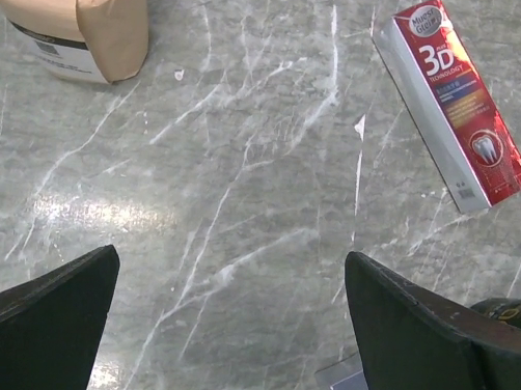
- Suppose the tan roll slid a tiny bit right within the picture. Would its on-screen distance from the flat red packet at pixel <455, 105> grow?
- No.
- If I add a logo on one half, which half keeps it off the tan roll, left or right?
- Right.
- To put the flat red packet at pixel <455, 105> dead centre, is aiming the camera a bit more to the left the correct fix?
- No.
